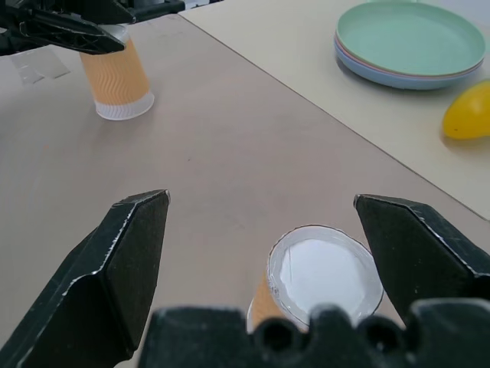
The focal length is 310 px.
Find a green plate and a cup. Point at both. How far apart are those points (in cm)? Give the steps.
Green plate: pixel (417, 38), depth ≈ 44.1 cm
Cup: pixel (123, 96), depth ≈ 33.7 cm
Difference across the image ≈ 40.6 cm
Depth difference = 44.1 - 33.7 = 10.4 cm
Total distance = sqrt(difference across the image^2 + depth difference^2) = sqrt(40.6^2 + 10.4^2) = 41.9 cm
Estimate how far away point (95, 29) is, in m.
0.264
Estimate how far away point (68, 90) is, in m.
0.408
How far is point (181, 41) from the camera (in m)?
0.503
